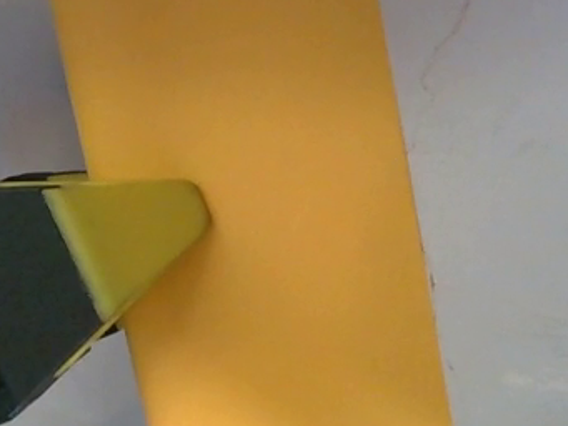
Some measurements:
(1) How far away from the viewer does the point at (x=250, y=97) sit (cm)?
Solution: ~17.6 cm
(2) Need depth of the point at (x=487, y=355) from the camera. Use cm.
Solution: ~16.0 cm
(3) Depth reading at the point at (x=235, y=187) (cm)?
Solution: ~18.2 cm
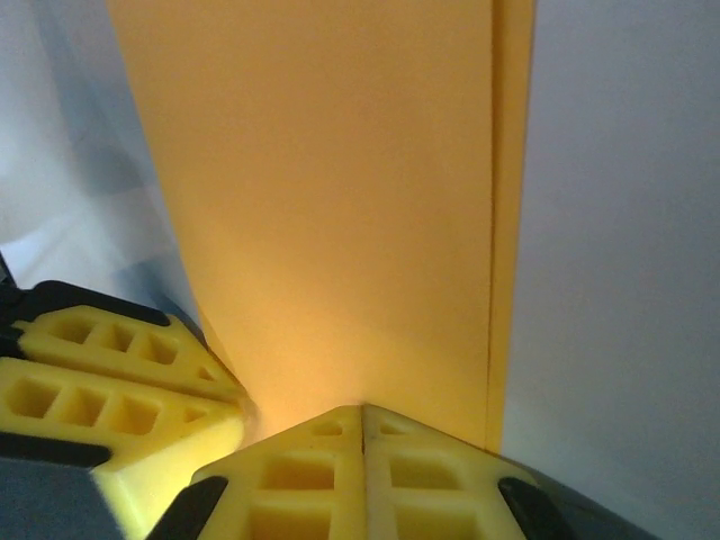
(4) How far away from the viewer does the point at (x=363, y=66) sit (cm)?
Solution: ~6.1 cm
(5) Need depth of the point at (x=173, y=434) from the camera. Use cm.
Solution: ~11.3 cm
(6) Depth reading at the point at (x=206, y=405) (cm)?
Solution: ~12.3 cm
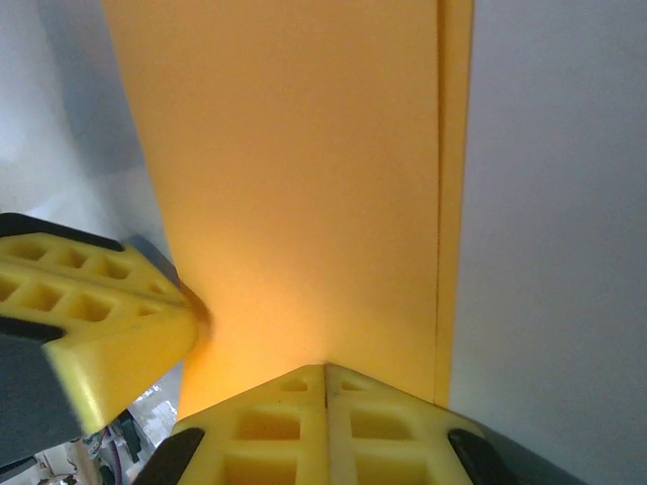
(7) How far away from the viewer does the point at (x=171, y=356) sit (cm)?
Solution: ~12.3 cm
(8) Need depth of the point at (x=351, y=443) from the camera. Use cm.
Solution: ~6.0 cm
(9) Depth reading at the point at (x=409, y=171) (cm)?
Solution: ~6.0 cm
